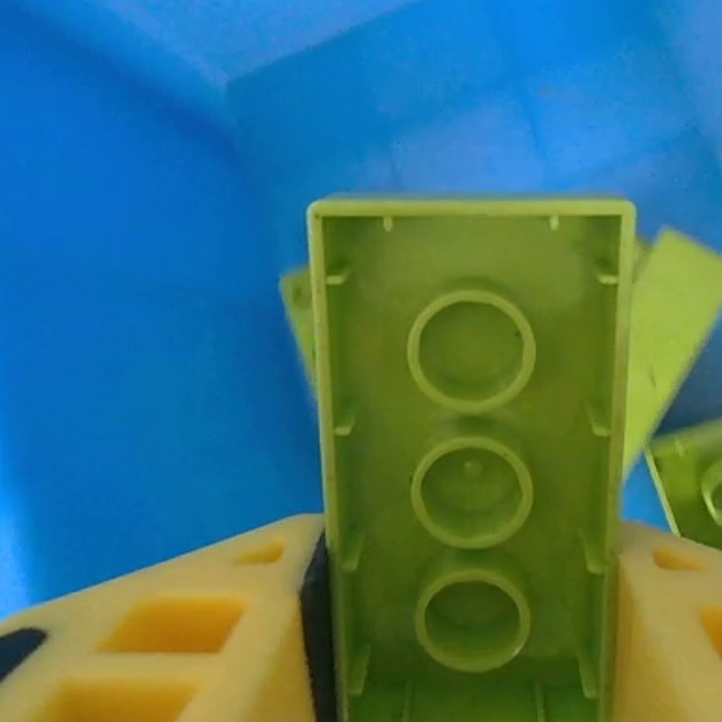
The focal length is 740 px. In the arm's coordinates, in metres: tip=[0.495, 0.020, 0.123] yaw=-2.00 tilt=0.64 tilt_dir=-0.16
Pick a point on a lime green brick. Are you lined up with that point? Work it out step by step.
Lime green brick: at (472, 470)
Going straight down, the gripper lands at: (469, 555)
Error right in the image ≈ 0.002 m
Error up in the image ≈ 0.012 m
Image right, in the arm's axes = (cos(yaw), sin(yaw)) = (cos(-2.00), sin(-2.00)) = (-0.416, -0.909)
Image up, in the arm's axes = (-sin(yaw), cos(yaw)) = (0.909, -0.416)
Move = error right * image right + error up * image up = 0.002 * (-0.416, -0.909) + 0.012 * (0.909, -0.416) = (0.010, -0.007) m
Goal = tip + move = (0.495, 0.020) + (0.010, -0.007) = (0.505, 0.013) m
Length of the move = sqrt(0.010^2 + (-0.007)^2) = 0.012 m
Lined up (within 0.02 m)? 0.012 < 0.02, so yes
